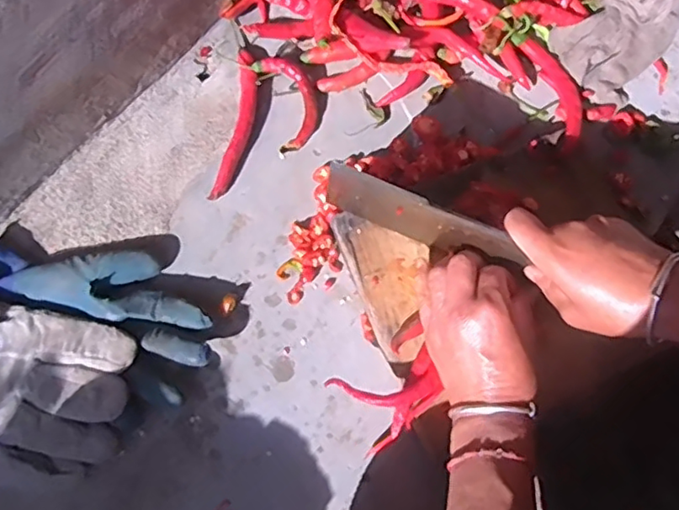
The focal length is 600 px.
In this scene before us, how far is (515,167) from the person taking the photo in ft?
1.699

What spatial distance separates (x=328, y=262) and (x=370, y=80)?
7.41 inches

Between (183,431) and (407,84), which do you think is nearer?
(183,431)

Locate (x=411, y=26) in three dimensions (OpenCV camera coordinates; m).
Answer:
(0.068, -0.217, 0.544)

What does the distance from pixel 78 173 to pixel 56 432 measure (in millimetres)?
218

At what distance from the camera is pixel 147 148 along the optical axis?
554 millimetres

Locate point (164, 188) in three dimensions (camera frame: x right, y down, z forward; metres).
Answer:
(-0.157, -0.062, 0.545)

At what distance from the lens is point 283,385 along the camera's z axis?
498 mm

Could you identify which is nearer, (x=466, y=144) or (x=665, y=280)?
(x=665, y=280)

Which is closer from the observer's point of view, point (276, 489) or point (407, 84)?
point (276, 489)

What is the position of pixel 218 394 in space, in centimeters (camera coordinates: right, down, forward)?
(-9.5, 10.9, 49.5)

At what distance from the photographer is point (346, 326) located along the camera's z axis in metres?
0.509

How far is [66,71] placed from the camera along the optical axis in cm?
48.1

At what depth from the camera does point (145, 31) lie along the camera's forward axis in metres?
0.522

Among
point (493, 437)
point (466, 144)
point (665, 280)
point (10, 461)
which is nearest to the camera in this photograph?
point (665, 280)

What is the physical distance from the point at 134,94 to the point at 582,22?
43.8cm

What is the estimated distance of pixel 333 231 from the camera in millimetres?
512

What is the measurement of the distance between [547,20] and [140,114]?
405mm

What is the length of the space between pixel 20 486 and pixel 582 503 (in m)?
0.598

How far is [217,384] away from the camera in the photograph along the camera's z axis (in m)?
0.497

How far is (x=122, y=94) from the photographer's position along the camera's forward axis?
54.8cm

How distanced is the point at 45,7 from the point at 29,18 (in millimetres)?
14

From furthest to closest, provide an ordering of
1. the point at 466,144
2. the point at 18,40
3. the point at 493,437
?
the point at 466,144, the point at 18,40, the point at 493,437
